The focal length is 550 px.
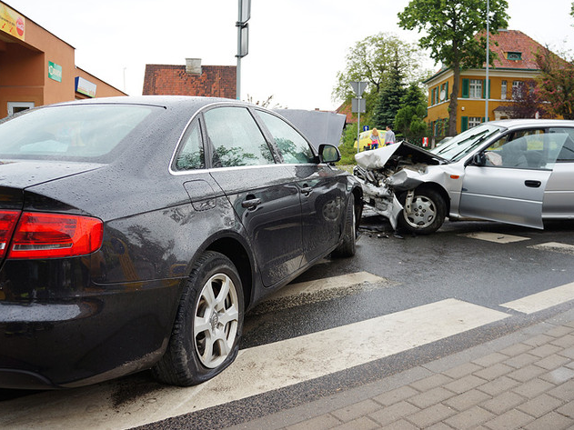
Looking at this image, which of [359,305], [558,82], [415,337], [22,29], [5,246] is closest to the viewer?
[5,246]

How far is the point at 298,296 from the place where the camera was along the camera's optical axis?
4.77 metres

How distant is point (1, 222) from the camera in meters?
2.24

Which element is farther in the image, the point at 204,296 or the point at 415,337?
the point at 415,337

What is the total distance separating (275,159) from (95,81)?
60.3ft

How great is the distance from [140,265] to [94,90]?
19501mm

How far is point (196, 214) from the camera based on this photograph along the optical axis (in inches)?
112

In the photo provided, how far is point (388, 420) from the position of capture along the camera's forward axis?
8.46ft

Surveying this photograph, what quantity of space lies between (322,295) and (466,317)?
1.23 metres

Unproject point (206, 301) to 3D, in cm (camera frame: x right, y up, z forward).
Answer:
(-43, -46, 294)

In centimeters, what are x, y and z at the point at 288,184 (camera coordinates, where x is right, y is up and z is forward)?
(1, 23, 401)

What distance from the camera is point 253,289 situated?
136 inches

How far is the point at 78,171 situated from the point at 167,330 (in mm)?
842

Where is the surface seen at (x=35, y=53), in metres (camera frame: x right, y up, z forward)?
(-6.97, 4.50, 15.50)

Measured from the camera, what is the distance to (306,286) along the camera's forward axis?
16.8 feet

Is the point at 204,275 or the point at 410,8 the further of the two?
the point at 410,8

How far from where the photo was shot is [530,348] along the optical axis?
3465 millimetres

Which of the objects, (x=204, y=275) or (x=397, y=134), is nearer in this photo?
(x=204, y=275)

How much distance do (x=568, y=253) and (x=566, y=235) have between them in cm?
152

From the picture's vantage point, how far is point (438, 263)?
241 inches

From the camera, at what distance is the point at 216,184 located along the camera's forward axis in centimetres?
314

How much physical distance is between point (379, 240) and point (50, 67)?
41.1 feet

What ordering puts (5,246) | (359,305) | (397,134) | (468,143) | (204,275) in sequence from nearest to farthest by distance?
(5,246) → (204,275) → (359,305) → (468,143) → (397,134)
